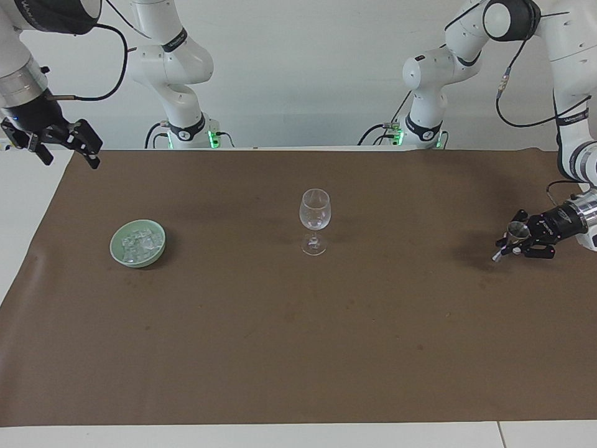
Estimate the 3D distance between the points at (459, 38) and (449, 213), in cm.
46.6
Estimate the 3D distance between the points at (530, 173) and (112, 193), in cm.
128.7
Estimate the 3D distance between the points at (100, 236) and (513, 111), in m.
1.932
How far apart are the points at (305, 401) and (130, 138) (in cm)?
166.6
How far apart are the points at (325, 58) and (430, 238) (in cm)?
100.5
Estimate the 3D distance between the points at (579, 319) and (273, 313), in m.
0.746
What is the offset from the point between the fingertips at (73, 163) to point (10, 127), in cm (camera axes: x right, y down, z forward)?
-5.6, -4.7, -8.0
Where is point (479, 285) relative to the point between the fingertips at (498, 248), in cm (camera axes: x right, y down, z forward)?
-2.1, 9.8, 5.6
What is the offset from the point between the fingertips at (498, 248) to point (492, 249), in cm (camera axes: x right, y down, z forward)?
4.4, 1.1, 11.9
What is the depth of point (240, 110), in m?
1.856
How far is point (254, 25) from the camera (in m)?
1.529
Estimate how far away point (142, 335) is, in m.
0.882
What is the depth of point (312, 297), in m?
0.947
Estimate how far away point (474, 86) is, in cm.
181.0
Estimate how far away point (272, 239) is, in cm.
104.6
